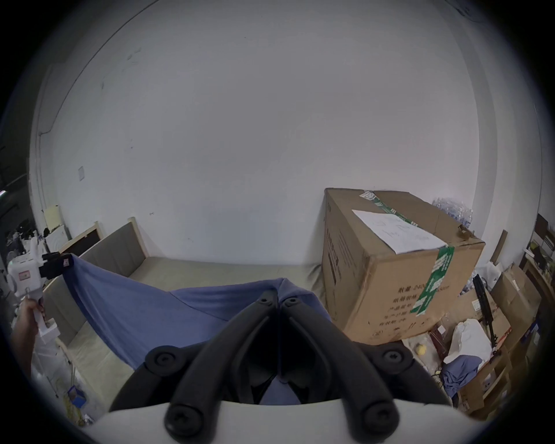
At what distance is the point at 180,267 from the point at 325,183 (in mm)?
1142

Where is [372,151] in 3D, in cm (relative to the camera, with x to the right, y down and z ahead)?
(52.3, -38.9, 75.0)

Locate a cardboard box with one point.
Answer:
(390,270)

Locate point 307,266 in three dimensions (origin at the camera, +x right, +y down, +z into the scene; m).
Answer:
(0.198, 0.286, 1.031)

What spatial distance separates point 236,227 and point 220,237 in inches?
5.52

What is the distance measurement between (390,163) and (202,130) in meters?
1.094

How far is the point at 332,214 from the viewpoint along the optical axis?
2.392ft

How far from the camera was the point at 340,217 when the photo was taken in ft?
1.908

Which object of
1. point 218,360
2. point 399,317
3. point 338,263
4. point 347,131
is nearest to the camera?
point 218,360

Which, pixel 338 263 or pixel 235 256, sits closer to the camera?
pixel 338 263

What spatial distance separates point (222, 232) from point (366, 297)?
2.988 feet

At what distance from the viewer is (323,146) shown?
0.776 m

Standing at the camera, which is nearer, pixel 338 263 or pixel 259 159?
pixel 338 263

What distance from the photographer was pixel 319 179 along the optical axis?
0.849 meters

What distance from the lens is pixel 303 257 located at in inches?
41.62

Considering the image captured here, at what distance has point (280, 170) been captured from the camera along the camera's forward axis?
84.9 cm

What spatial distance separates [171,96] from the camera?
0.686 metres

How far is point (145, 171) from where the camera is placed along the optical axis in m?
0.904
